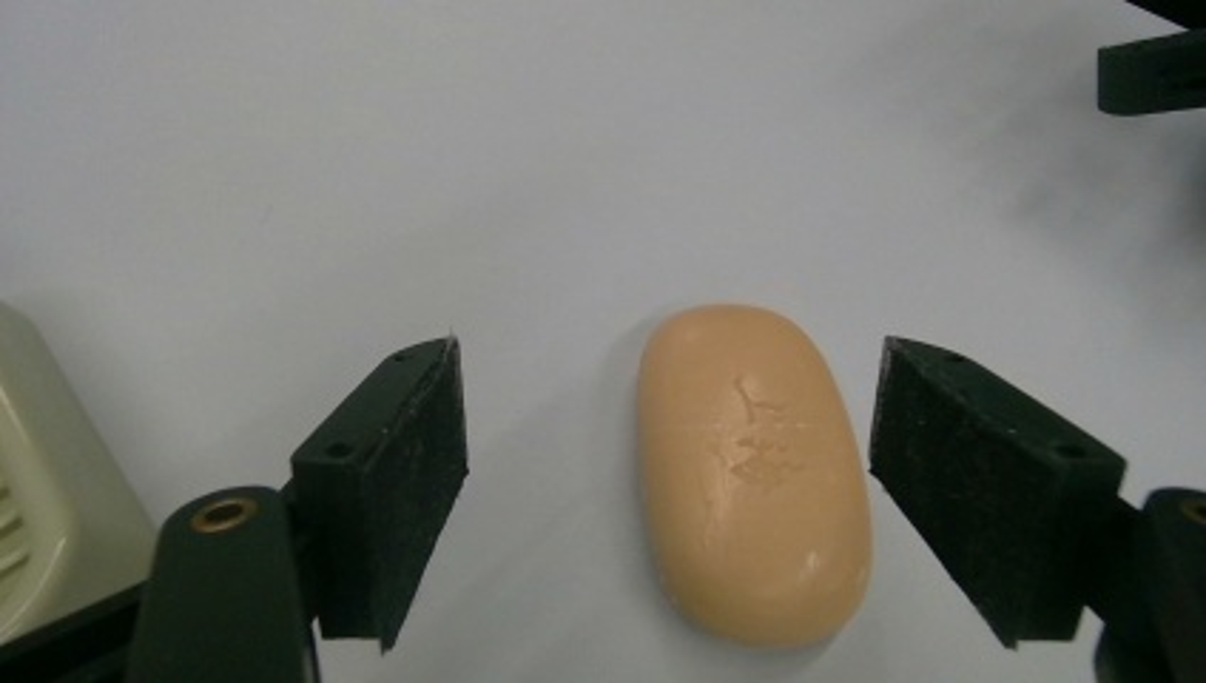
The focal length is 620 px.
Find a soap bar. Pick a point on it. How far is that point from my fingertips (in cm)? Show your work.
Where the fingertips would meet: pixel (655, 382), depth ≈ 11.4 cm
Soap bar: pixel (752, 470), depth ≈ 15.1 cm
Ahead = object depth - fingertip depth = 15.1 - 11.4 = 3.7 cm
Right of the fingertips ≈ 2.7 cm
Down from the fingertips ≈ 2.4 cm
Total distance = sqrt(ahead^2 + right^2 + down^2) = sqrt(3.7^2 + 2.7^2 + 2.4^2) = 5.2 cm
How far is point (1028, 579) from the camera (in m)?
0.07
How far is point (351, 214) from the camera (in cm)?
21.4
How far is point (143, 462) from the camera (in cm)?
16.5
